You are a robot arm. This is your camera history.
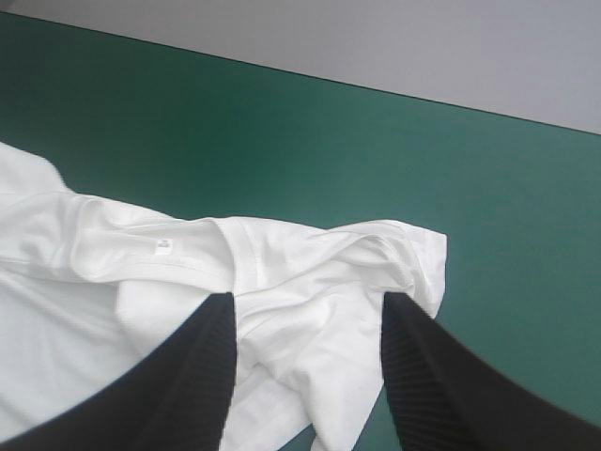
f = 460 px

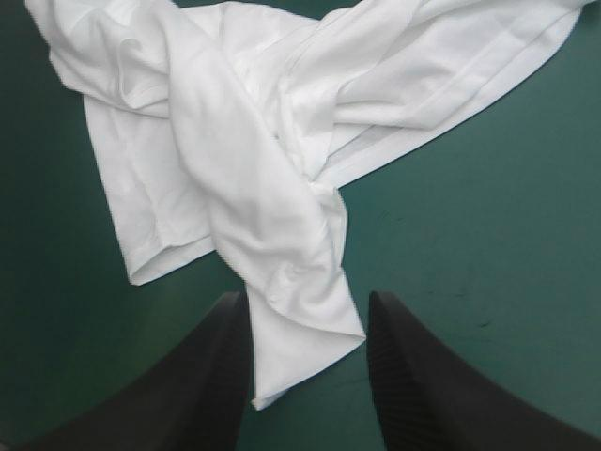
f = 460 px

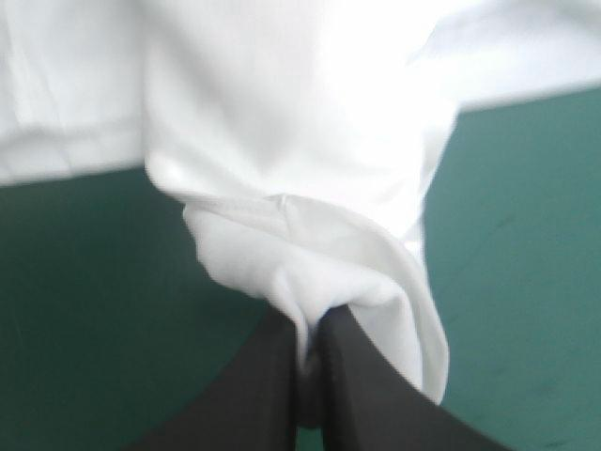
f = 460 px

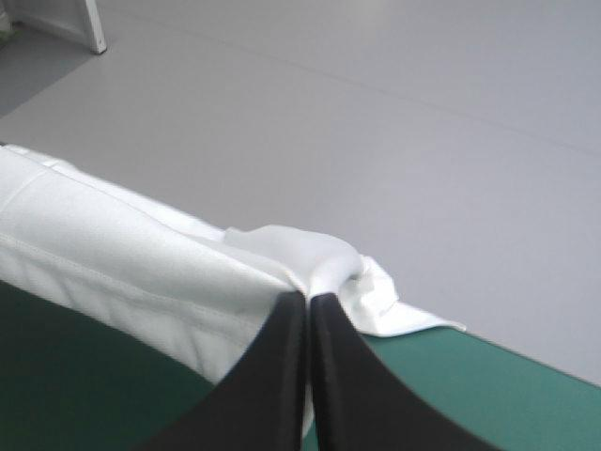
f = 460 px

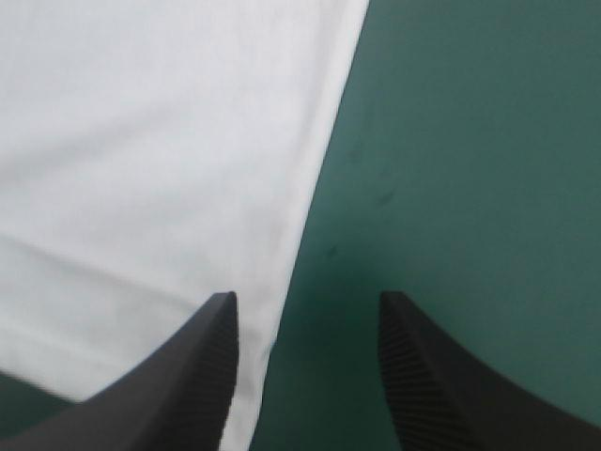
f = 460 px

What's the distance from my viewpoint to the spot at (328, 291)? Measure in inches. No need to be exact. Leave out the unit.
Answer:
8
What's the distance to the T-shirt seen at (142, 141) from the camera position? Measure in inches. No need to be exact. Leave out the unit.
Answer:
9
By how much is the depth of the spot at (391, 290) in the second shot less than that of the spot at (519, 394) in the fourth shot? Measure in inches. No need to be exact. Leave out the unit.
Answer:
6
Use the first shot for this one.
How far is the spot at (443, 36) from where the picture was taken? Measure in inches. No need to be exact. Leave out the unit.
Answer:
24
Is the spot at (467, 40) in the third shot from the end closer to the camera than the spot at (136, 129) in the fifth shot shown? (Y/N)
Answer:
Y
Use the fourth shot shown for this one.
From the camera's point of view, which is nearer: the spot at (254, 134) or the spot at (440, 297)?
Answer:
spot at (440, 297)
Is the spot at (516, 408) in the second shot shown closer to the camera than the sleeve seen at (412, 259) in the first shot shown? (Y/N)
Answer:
Y
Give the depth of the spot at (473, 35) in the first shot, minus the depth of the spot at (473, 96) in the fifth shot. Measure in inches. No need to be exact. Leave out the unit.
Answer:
16
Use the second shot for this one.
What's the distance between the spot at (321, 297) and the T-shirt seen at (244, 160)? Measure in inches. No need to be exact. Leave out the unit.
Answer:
6
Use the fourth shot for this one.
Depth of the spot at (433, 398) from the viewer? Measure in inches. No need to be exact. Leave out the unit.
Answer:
19
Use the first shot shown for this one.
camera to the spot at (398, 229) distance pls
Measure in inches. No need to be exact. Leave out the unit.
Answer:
18
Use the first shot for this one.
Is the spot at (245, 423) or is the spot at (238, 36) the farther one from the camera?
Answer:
spot at (238, 36)
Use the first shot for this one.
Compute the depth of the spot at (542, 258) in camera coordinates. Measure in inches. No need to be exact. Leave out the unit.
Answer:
18
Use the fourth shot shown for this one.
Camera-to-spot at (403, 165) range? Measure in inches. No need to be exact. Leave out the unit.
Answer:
28
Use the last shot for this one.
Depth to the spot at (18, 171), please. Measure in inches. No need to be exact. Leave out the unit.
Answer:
9
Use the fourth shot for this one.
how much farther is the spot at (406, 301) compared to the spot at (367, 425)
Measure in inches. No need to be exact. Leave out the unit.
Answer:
19
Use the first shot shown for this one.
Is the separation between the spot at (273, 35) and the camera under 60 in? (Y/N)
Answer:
Y
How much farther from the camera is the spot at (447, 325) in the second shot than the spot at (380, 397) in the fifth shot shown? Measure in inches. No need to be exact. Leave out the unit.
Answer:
5
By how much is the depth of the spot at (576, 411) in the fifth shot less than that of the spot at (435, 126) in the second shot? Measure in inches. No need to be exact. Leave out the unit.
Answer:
7
